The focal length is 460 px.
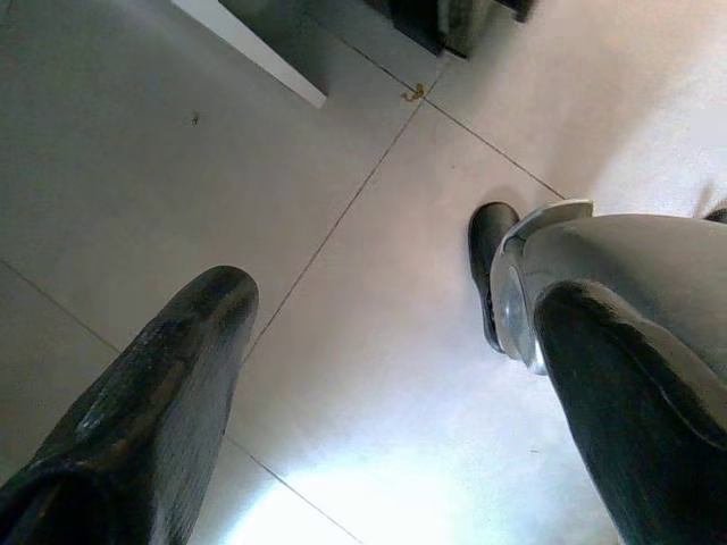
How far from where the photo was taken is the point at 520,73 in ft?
1.851

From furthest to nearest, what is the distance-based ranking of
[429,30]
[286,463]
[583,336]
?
[286,463] → [429,30] → [583,336]

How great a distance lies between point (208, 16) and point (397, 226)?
1.169ft

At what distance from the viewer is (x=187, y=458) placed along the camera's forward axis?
68mm

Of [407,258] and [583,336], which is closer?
[583,336]

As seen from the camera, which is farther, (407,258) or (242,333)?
(407,258)

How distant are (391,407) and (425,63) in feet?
1.510

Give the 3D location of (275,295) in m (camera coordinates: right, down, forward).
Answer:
(-0.128, 0.034, 0.649)

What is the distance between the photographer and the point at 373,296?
630mm

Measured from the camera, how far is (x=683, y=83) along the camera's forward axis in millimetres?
542

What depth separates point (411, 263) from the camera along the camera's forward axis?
617mm

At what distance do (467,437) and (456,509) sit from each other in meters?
0.114

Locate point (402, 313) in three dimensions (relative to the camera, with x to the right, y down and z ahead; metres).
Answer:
(0.049, 0.058, 0.628)

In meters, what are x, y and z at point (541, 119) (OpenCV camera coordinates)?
(0.216, -0.187, 0.569)

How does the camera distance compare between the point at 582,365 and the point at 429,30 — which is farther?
the point at 429,30

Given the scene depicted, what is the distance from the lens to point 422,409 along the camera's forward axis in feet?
2.125

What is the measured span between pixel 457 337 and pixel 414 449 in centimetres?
17.7

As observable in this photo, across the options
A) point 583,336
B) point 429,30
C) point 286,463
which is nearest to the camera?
point 583,336

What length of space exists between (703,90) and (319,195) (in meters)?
0.479

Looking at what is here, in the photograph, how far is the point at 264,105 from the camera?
2.005 feet

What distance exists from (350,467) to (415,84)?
53.8 centimetres

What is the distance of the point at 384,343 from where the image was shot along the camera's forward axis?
63.8cm

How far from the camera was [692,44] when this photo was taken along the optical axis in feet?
1.762
